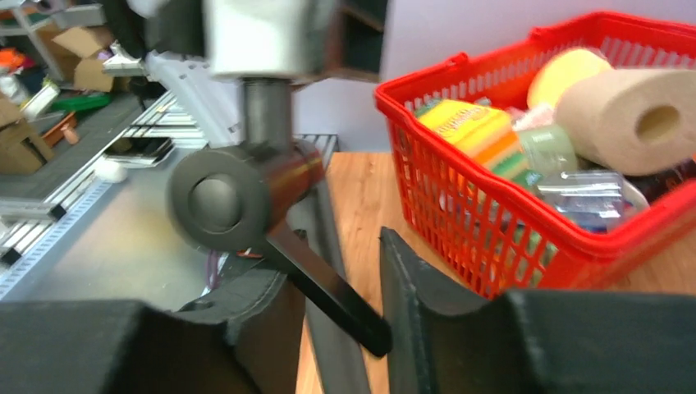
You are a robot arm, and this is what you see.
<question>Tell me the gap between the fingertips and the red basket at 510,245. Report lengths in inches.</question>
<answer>10.1</answer>
